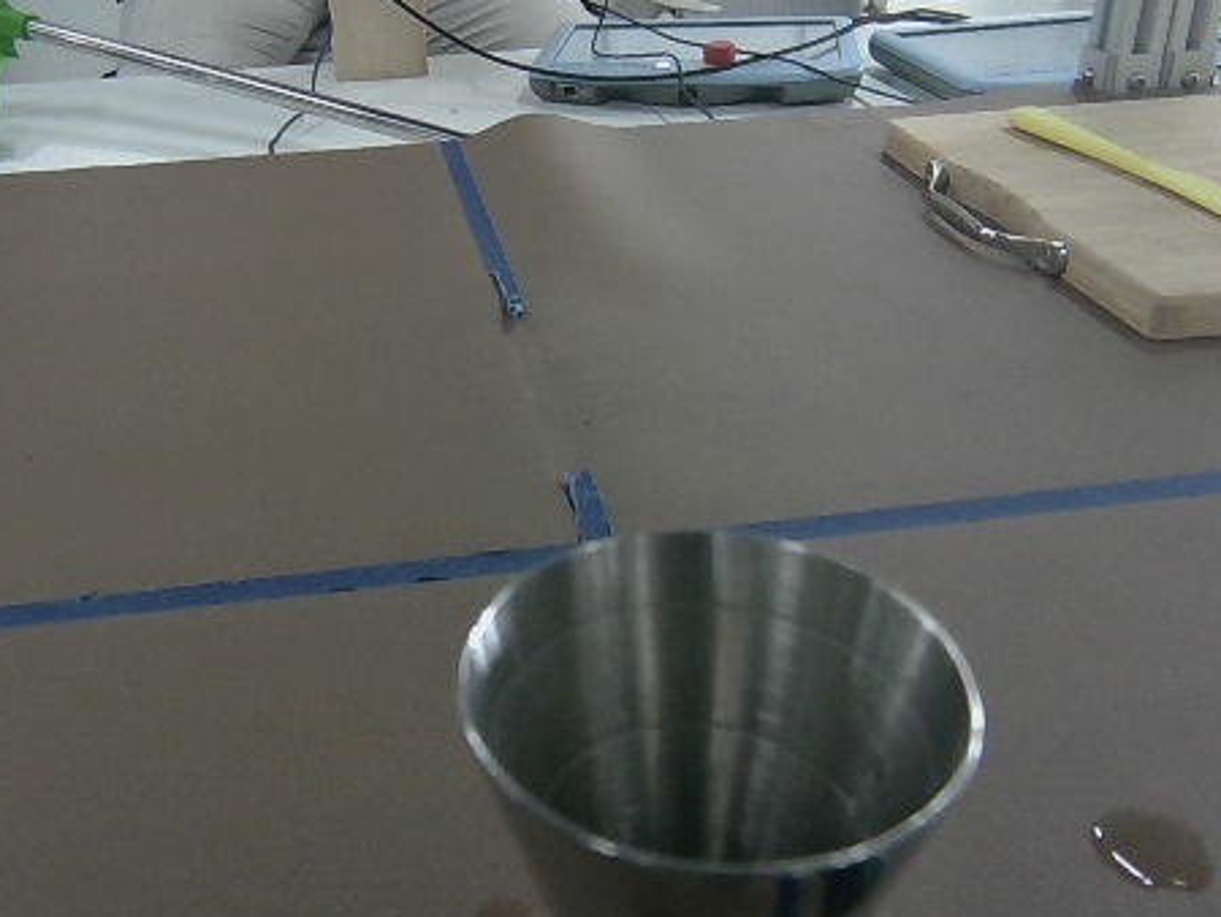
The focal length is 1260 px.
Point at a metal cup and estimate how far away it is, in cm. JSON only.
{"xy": [720, 725], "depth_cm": 14.1}
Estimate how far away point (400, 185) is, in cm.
62.4
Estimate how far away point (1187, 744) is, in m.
0.267
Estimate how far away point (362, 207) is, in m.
0.597
